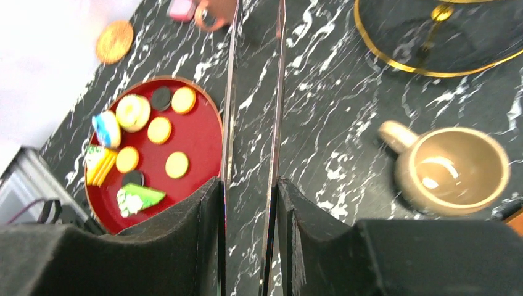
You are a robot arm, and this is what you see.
1. Could the gripper sweep through the whole right half of the photo and hit the beige mug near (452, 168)?
yes
2. If grasping right here misses the beige mug, was the gripper too far to the right or left in the camera view?
left
